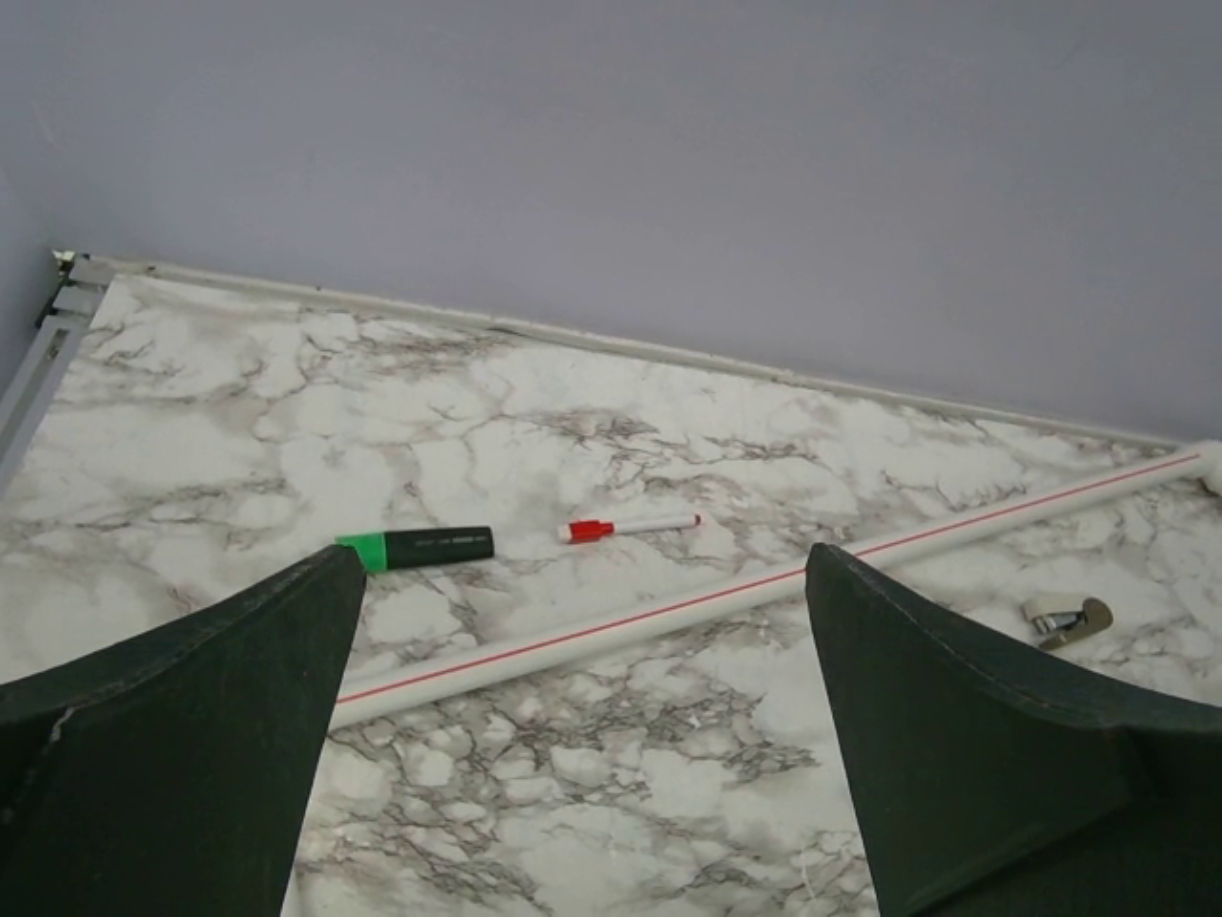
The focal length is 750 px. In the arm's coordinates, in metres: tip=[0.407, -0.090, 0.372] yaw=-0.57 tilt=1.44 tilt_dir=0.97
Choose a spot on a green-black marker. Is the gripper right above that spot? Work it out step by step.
Green-black marker: at (409, 549)
Spot straight below the gripper: (460, 808)
Gap right in the image ≈ -0.053 m
Gap up in the image ≈ 0.156 m
Image right, in the arm's axes = (cos(yaw), sin(yaw)) = (cos(-0.57), sin(-0.57)) = (0.842, -0.540)
Image up, in the arm's axes = (-sin(yaw), cos(yaw)) = (0.540, 0.842)
Move = gap right × image right + gap up × image up = -0.053 × (0.842, -0.540) + 0.156 × (0.540, 0.842) = (0.040, 0.160) m
Goal = tip + move = (0.407, -0.090) + (0.040, 0.160) = (0.447, 0.070) m
Length of the move = √(0.040² + 0.160²) = 0.165 m
Lined up (within 0.02 m)? 0.165 ≥ 0.02, so no
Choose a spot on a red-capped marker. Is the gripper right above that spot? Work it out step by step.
Red-capped marker: at (587, 530)
Spot straight below the gripper: (460, 808)
Gap right in the image ≈ 0.069 m
Gap up in the image ≈ 0.188 m
Image right, in the arm's axes = (cos(yaw), sin(yaw)) = (cos(-0.57), sin(-0.57)) = (0.842, -0.540)
Image up, in the arm's axes = (-sin(yaw), cos(yaw)) = (0.540, 0.842)
Move = gap right × image right + gap up × image up = 0.069 × (0.842, -0.540) + 0.188 × (0.540, 0.842) = (0.160, 0.121) m
Goal = tip + move = (0.407, -0.090) + (0.160, 0.121) = (0.567, 0.031) m
Length of the move = √(0.160² + 0.121²) = 0.201 m
Lined up (within 0.02 m)? 0.201 ≥ 0.02, so no
